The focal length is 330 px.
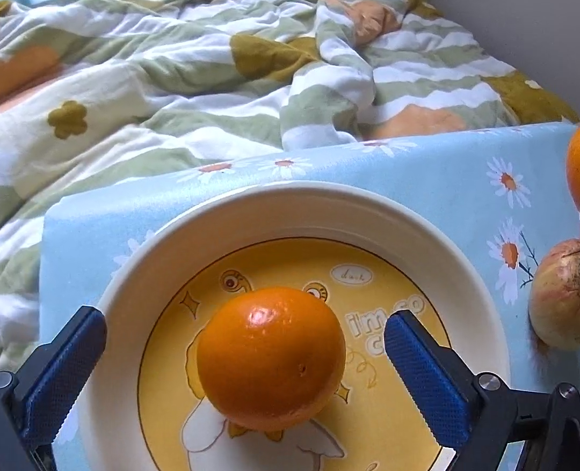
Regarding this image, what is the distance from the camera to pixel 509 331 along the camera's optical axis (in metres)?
0.18

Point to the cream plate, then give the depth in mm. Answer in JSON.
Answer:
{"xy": [303, 215], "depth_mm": 173}

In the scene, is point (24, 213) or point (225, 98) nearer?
point (24, 213)

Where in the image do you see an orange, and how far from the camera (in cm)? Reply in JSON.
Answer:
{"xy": [271, 360], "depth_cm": 10.4}

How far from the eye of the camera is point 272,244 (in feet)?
0.58

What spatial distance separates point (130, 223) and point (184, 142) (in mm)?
265

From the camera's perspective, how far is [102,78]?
0.43 meters

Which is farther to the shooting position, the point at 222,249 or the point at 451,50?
the point at 451,50

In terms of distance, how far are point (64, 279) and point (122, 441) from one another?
10.0 centimetres

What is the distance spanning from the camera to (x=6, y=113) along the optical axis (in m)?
0.37

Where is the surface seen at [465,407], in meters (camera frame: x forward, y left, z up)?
(0.066, -0.045, -0.043)

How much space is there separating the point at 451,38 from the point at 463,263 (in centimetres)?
87.0

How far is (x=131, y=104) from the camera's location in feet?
1.48

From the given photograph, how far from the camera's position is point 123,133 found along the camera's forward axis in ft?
1.45

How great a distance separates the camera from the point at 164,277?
0.484 ft

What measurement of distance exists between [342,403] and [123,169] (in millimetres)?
370

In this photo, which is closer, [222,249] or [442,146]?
[222,249]

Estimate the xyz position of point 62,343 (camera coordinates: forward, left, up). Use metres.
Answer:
(0.075, 0.064, -0.033)

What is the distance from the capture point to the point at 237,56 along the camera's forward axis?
0.50 m
